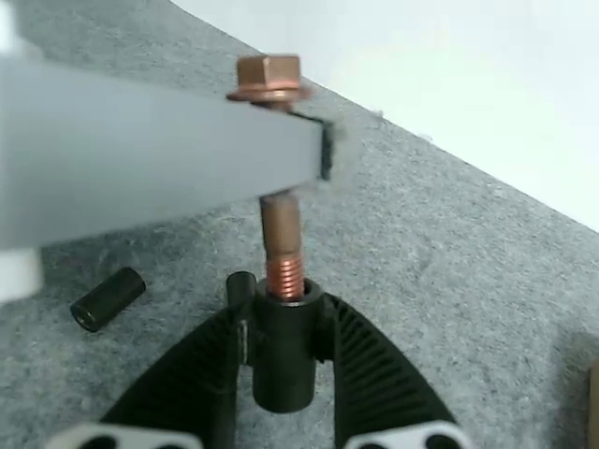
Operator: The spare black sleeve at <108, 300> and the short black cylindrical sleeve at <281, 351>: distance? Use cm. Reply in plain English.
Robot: Straight-line distance, the spare black sleeve at <108, 300> to the short black cylindrical sleeve at <281, 351>: 14.5 centimetres.
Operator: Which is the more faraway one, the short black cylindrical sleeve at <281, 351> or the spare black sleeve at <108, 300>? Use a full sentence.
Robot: Ranking the short black cylindrical sleeve at <281, 351> and the spare black sleeve at <108, 300> by depth, the farther comes out as the spare black sleeve.
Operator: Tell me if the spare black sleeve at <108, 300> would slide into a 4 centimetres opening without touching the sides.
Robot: Yes
